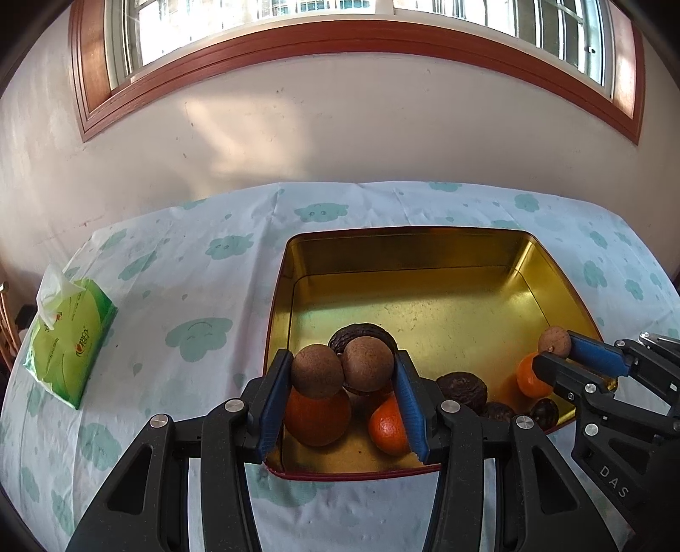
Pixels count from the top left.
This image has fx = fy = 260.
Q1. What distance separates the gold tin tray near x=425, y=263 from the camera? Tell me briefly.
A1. Close to 23.9 centimeters.

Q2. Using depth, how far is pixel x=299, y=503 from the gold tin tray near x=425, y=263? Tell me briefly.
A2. About 22.2 centimeters.

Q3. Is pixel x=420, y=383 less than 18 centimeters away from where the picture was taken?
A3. Yes

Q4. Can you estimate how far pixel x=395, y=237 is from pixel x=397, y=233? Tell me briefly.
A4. Roughly 0.4 centimeters.

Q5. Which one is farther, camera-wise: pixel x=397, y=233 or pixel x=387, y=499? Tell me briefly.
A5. pixel x=397, y=233

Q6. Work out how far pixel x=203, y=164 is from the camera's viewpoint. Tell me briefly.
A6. Pixel x=203, y=164 sits about 46.1 centimeters away.

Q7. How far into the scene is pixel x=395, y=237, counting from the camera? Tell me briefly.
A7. Pixel x=395, y=237 sits about 21.7 centimeters away.

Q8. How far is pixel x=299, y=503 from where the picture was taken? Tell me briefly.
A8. Approximately 11.5 centimeters.

